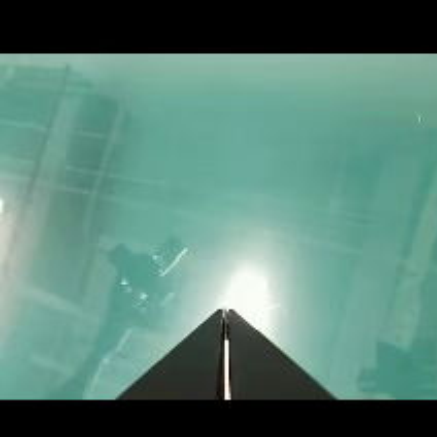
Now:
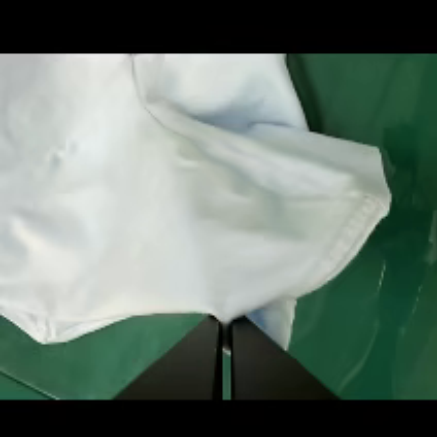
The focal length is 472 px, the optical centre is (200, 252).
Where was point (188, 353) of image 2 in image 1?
on the gripper
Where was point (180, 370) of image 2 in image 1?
on the gripper
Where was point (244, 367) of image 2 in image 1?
on the gripper
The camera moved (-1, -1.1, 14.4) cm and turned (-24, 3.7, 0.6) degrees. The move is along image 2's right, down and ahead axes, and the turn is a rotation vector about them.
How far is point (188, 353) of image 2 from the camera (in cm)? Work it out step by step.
Match in image 1: it moves with the camera, so can't triangulate
Depth by eye ≈ 12.8 cm
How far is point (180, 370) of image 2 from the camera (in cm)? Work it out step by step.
Match in image 1: it moves with the camera, so can't triangulate
Depth by eye ≈ 11.7 cm
